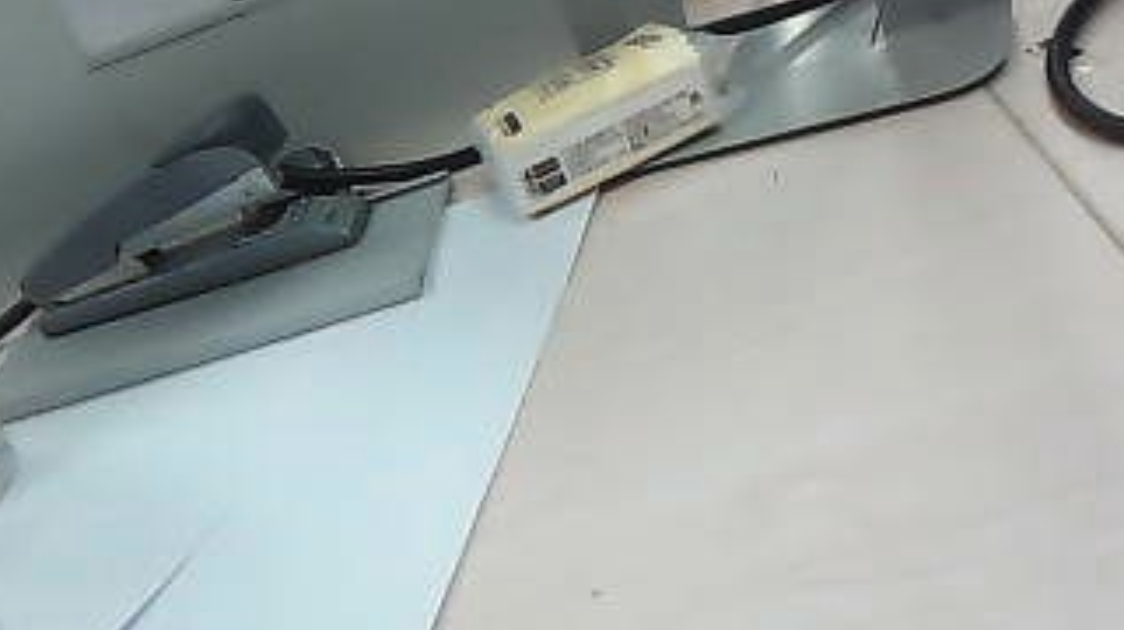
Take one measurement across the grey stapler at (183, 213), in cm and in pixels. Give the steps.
Actual span ~ 5.3 cm
Endpoints: (164, 153), (209, 289)
Span in pixels = sqrt((209 - 164)**2 + (289 - 153)**2) = 143 px
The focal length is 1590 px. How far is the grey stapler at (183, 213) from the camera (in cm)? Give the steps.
Depth = focal length * actual span / span in pixels = 1590 * 5.3 / 143 = 58.9 cm
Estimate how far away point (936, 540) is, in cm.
34.9
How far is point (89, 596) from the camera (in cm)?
46.0
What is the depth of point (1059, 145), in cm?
47.6
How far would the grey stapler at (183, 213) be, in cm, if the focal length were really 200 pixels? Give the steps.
Depth = focal length * actual span / span in pixels = 200 * 5.3 / 143 = 7.4 cm
